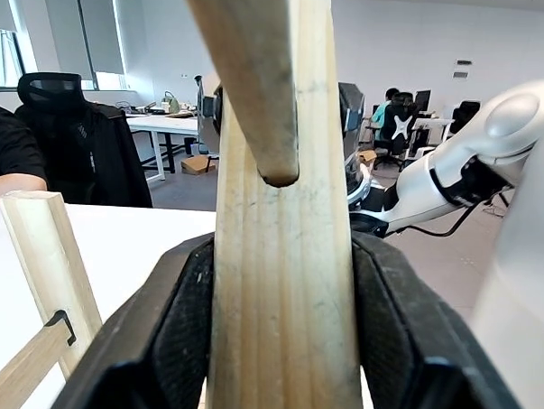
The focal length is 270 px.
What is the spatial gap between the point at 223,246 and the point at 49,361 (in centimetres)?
19.7

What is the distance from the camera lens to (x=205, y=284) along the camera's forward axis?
74 millimetres

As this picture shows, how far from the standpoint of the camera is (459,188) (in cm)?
31.6

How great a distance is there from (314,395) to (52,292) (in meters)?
0.213

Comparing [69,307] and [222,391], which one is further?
[69,307]

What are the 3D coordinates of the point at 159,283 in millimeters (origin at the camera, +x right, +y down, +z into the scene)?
(-26, 19, 63)

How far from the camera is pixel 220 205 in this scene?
84mm

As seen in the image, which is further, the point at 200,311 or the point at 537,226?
the point at 537,226

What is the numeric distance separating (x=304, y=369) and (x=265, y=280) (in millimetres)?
24

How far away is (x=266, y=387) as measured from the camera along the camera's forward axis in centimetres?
6.8

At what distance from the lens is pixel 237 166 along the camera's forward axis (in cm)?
8.6

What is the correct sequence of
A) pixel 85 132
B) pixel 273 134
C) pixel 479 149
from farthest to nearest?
1. pixel 85 132
2. pixel 479 149
3. pixel 273 134

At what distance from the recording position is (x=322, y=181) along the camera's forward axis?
0.266 ft

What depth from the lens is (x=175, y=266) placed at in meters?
0.069

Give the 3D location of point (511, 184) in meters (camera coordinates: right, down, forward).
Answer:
(0.259, -0.021, 0.295)

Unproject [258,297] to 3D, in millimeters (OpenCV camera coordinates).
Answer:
(-4, 26, 73)

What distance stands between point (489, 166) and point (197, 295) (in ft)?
1.136

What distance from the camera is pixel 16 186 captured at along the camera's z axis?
73.4 cm

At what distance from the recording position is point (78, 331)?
0.204 m

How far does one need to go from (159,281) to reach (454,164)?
34.9cm

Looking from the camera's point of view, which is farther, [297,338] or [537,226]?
[537,226]

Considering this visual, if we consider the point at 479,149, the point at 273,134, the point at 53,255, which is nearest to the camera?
the point at 273,134

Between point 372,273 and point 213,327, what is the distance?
0.147 feet
